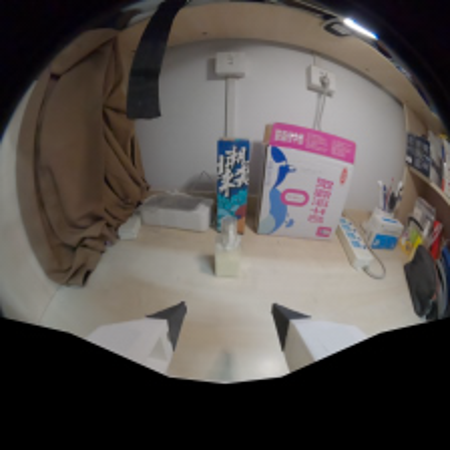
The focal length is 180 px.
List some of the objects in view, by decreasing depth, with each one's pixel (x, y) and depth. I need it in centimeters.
white power strip: [356, 250], 34.8 cm
pink and white carton: [308, 171], 34.7 cm
blue and white box: [232, 153], 34.7 cm

